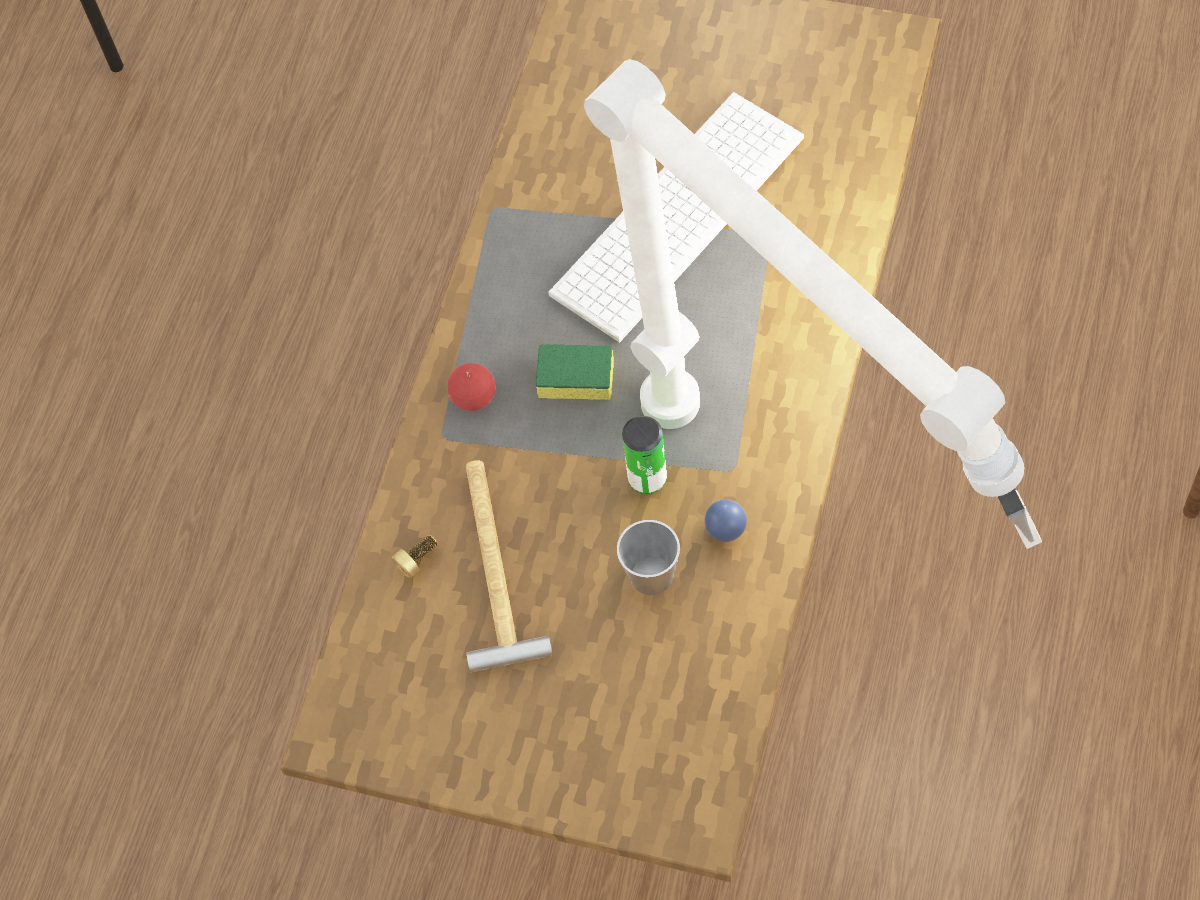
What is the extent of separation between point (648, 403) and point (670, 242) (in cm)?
27.4

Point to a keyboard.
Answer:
(686, 217)

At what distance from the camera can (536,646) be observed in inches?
111.63

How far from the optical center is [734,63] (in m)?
3.276

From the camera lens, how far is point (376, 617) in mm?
2900

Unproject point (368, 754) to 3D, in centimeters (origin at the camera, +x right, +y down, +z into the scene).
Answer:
(-30.0, 39.4, 281.2)

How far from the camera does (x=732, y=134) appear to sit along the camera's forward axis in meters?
3.200

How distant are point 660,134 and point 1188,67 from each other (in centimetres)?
220.5

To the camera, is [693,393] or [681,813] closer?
[681,813]

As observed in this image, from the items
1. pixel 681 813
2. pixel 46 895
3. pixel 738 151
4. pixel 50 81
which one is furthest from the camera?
pixel 50 81

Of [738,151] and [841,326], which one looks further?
[738,151]

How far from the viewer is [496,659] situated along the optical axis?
2834 mm

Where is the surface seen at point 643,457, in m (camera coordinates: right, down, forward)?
(0.057, 0.010, 2.854)

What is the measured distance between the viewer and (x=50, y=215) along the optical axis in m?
4.297

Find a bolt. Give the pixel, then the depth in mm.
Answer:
[413,556], 2910 mm

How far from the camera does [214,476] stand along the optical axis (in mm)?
4002

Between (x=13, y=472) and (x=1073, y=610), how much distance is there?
1.943 metres

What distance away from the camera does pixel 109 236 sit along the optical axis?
4.264 meters

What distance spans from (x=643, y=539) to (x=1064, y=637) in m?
1.158
